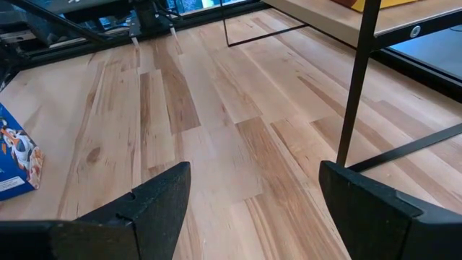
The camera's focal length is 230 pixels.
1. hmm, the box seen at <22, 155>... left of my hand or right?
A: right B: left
B
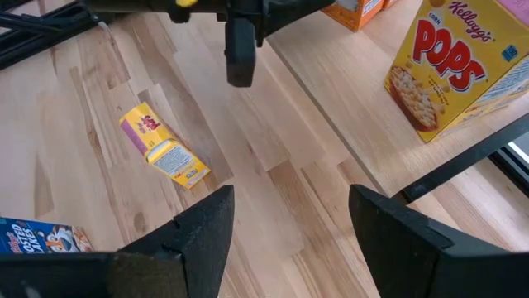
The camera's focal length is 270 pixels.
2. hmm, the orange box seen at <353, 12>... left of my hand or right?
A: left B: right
B
